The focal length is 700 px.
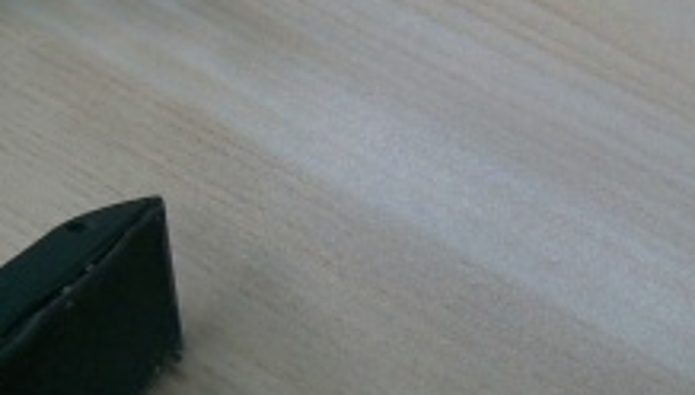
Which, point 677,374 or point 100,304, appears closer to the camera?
point 100,304

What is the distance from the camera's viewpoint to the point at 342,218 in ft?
0.44

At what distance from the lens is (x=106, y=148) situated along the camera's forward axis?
0.491ft

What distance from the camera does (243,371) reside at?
0.12 meters

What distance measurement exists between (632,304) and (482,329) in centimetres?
2.7

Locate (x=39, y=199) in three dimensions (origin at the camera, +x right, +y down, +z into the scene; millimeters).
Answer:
(-60, 0, 147)

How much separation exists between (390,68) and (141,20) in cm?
5.8

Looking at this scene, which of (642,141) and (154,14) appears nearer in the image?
(642,141)

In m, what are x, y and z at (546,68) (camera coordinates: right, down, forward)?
(0.042, -0.027, 0.141)

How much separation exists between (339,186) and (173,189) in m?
0.03

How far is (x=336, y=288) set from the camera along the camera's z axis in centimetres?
12.8

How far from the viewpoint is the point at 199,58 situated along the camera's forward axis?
155 millimetres

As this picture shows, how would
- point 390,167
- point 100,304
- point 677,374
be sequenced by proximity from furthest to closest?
point 390,167
point 677,374
point 100,304

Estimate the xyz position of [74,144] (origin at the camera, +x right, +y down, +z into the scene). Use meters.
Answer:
(-0.055, -0.011, 0.151)

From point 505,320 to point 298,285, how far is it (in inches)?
1.50

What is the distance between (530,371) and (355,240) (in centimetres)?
4.0

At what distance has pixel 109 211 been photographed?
9.1cm

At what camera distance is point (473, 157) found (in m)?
0.14

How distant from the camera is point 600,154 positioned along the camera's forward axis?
0.428 ft

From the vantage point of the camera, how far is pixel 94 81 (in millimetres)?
157

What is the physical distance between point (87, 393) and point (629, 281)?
8.8 cm

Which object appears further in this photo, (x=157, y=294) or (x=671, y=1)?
(x=671, y=1)

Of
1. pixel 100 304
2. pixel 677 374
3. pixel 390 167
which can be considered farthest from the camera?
pixel 390 167
